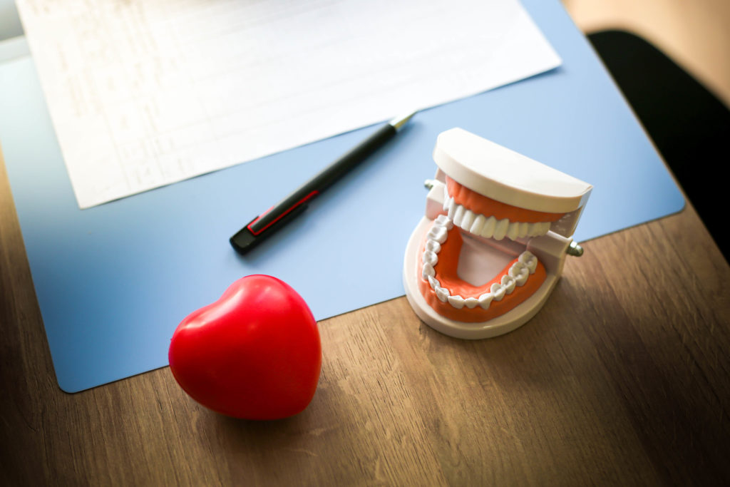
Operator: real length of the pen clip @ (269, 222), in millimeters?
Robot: 40mm.
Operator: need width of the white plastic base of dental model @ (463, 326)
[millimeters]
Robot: 61mm.
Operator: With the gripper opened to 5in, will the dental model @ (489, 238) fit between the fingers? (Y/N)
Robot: Y.
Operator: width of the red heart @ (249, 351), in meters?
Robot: 0.063m.
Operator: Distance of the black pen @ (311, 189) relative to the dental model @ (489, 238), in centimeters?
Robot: 9.4cm.
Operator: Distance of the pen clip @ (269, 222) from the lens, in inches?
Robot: 17.5in.
